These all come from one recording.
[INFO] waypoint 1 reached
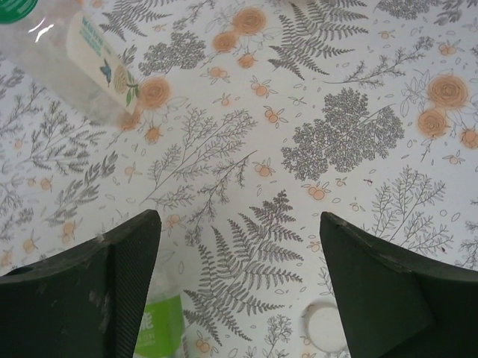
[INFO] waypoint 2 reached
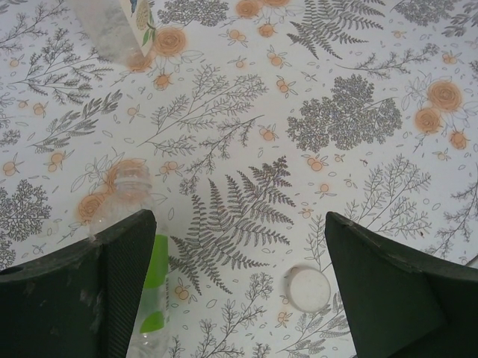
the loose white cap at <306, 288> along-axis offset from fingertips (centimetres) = 1.4
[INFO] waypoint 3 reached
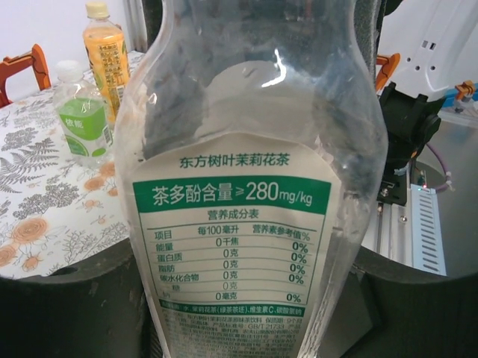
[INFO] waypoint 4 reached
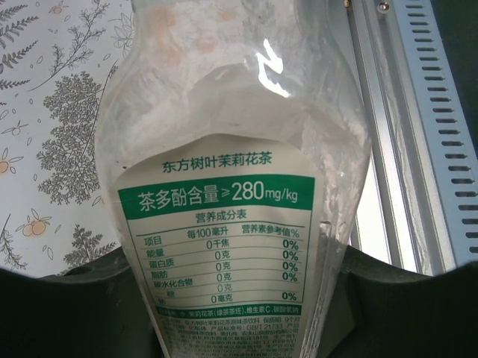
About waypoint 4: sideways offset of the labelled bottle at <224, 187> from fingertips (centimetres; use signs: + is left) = +0.3
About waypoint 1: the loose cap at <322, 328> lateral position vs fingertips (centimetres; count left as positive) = -7.5
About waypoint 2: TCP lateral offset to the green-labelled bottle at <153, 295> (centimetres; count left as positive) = +6.4
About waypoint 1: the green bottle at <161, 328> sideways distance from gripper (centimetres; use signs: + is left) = +6.0
